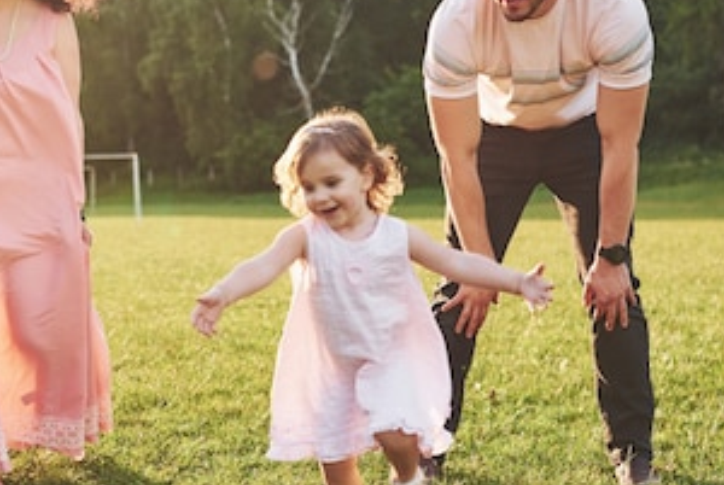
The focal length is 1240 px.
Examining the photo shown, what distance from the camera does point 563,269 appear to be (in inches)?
506

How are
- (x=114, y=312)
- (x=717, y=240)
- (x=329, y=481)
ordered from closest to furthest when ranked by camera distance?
1. (x=329, y=481)
2. (x=114, y=312)
3. (x=717, y=240)

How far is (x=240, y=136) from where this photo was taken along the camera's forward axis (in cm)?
4410

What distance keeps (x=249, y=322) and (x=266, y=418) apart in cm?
319

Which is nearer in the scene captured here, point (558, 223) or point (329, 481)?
point (329, 481)

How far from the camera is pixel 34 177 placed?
4.95m

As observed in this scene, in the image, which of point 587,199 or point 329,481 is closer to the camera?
point 329,481

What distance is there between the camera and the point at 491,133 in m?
4.84

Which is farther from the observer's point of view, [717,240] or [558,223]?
[558,223]

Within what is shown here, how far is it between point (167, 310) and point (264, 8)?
35553 millimetres

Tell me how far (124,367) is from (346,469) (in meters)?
3.65

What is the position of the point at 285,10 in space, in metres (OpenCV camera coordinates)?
(-2.76, -8.39, 45.66)

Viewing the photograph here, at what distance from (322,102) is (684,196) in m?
18.1

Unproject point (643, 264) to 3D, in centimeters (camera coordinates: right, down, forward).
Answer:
(295, 23, 1308)

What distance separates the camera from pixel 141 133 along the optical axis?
175 ft

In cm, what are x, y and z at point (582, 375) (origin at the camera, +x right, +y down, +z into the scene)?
(120, 72, 672)

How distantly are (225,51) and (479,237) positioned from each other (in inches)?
1588

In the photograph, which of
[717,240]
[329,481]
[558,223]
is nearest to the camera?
[329,481]

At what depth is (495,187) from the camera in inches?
191

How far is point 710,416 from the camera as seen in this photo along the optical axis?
18.7ft

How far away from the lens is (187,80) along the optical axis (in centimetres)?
4470

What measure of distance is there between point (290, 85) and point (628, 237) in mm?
42705

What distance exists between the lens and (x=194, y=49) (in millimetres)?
44230
